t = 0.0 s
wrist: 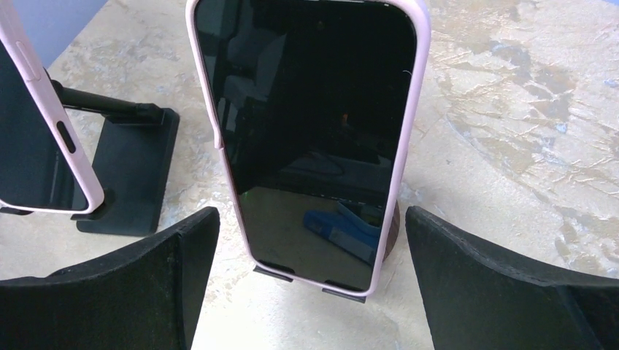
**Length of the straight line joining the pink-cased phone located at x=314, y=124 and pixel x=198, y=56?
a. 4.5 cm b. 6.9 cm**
a.

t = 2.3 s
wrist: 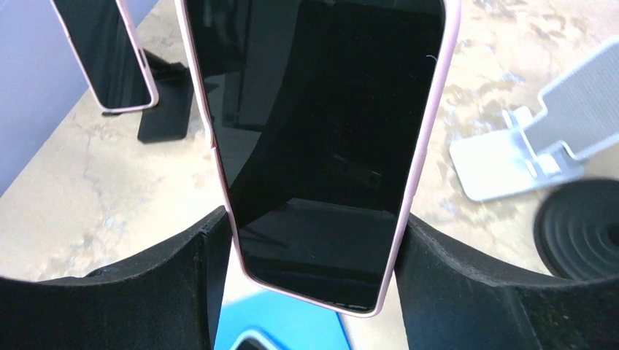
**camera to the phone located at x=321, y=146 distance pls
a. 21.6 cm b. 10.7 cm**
b.

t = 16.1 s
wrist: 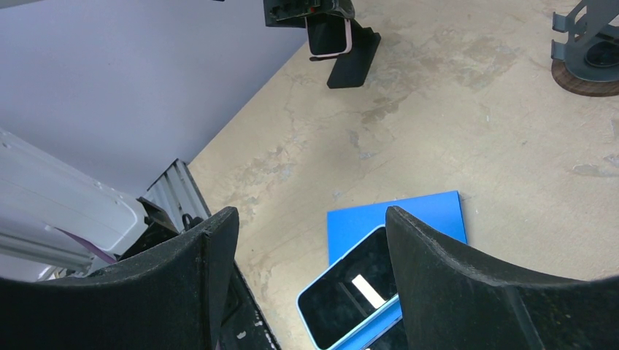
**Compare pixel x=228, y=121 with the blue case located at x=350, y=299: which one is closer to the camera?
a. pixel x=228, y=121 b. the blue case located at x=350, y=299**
b.

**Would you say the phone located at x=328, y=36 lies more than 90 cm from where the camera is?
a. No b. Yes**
a.

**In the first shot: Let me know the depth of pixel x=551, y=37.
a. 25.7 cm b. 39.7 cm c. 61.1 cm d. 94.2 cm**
a.

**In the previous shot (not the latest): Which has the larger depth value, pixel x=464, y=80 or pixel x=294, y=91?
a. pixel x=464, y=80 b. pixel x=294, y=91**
a.

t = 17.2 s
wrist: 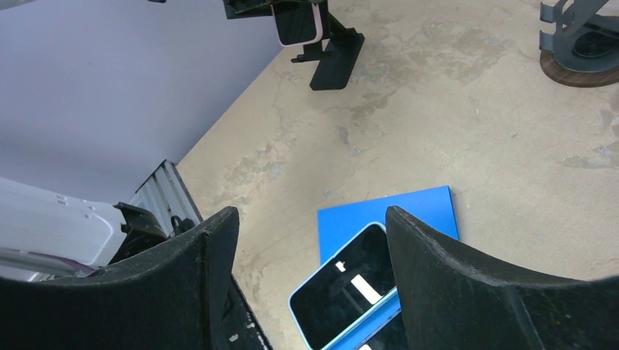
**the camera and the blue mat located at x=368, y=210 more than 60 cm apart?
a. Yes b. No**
b.

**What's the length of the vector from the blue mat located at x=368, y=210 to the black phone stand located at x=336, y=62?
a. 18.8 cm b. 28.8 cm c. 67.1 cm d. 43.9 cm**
b.

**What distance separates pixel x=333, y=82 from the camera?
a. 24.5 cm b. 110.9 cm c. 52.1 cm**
c.

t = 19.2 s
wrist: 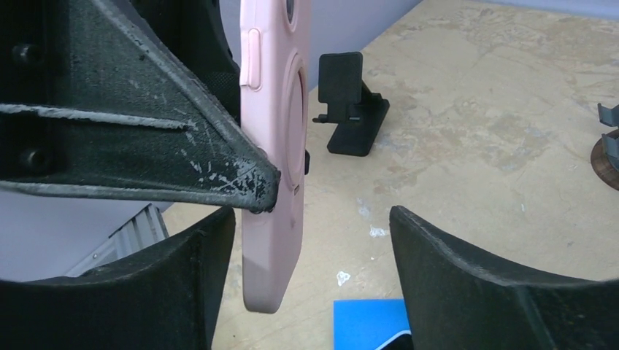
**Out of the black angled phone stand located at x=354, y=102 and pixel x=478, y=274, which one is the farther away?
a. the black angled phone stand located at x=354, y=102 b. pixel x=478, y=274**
a.

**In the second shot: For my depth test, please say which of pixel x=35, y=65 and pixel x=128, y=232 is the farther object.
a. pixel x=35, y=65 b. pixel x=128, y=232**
a.

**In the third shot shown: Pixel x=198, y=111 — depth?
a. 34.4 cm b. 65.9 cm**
b.

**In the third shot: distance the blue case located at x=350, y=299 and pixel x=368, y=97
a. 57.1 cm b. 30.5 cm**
b.

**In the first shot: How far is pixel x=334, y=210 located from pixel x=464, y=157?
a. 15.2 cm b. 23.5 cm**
a.

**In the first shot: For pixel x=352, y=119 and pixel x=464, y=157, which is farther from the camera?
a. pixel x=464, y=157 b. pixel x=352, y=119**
a.

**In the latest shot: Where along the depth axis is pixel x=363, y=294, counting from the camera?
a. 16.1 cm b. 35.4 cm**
b.

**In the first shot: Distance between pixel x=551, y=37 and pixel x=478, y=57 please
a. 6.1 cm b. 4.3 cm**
a.

